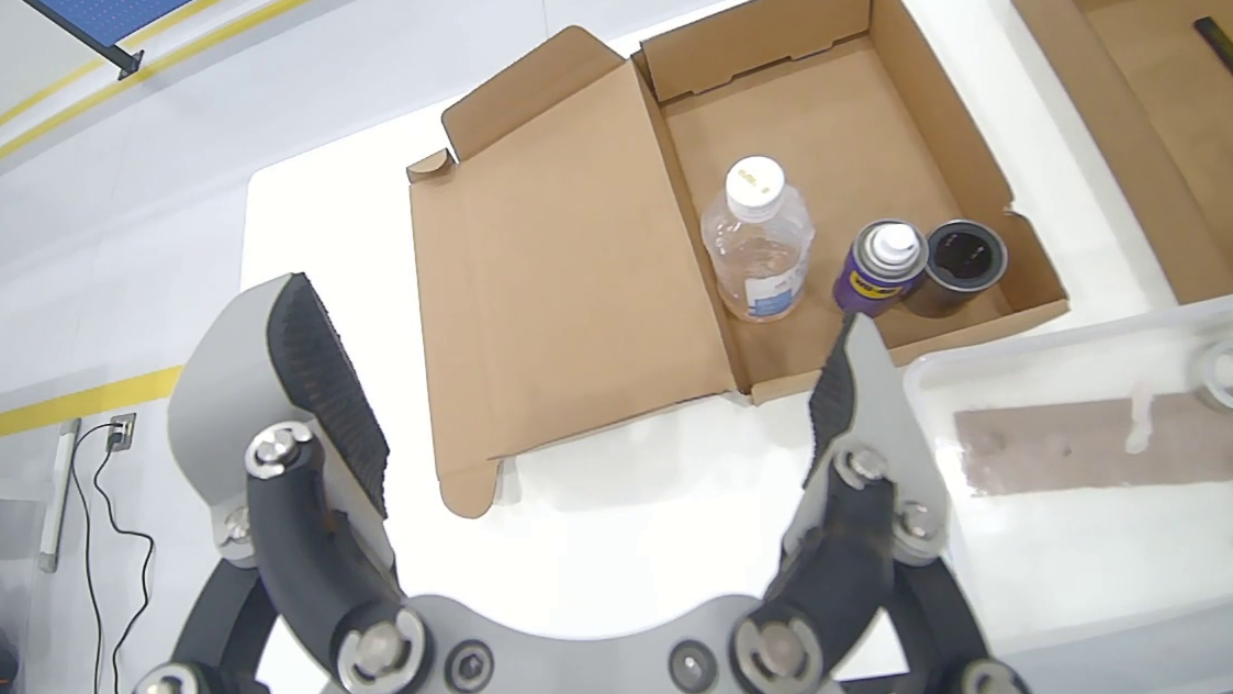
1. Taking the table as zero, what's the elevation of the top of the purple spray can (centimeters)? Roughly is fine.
About 11 cm.
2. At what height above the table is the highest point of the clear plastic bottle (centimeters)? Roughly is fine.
About 19 cm.
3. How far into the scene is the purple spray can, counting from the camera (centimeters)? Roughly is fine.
About 32 cm.
